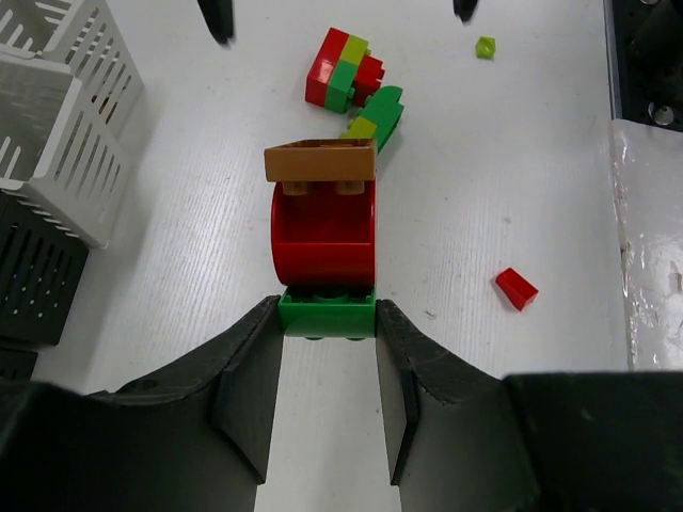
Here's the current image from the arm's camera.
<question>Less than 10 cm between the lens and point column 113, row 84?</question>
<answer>no</answer>
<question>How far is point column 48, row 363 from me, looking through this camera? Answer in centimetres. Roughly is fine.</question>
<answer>30 cm</answer>
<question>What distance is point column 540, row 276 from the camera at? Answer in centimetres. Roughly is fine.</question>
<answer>37 cm</answer>
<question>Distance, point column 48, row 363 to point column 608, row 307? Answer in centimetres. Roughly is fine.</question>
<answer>46 cm</answer>
